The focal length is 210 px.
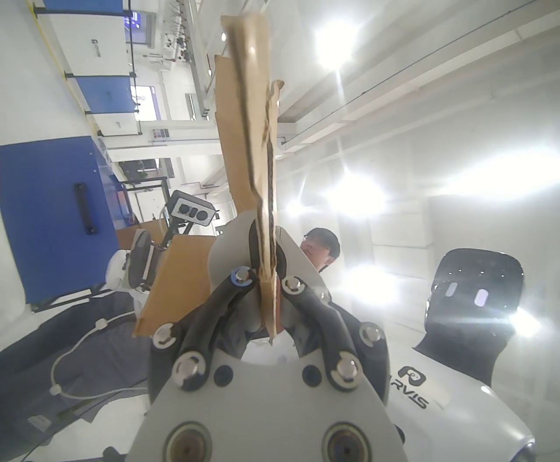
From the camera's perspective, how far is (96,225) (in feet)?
1.821

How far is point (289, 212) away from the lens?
25.332 feet

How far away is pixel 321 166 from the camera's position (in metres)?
6.580

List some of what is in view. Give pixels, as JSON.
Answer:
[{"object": "carton", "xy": [245, 132]}]

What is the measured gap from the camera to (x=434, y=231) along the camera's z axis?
4.599 meters

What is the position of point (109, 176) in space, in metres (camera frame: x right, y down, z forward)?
(-0.590, -0.196, 0.735)

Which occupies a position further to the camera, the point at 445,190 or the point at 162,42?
the point at 162,42

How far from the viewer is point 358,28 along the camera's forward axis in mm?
3941

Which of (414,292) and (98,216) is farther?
(414,292)

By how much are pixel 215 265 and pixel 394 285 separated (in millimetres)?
6452

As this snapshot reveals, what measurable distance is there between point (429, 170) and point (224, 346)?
18.863ft

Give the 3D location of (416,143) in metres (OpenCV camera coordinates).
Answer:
(3.233, -1.960, 4.541)

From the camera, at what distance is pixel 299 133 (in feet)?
22.140

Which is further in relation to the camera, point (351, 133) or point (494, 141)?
point (351, 133)

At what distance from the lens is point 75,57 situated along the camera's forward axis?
9.858 ft

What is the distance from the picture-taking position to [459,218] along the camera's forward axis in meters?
4.175

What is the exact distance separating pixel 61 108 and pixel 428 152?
6.837 metres

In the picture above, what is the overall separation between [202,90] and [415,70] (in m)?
5.678
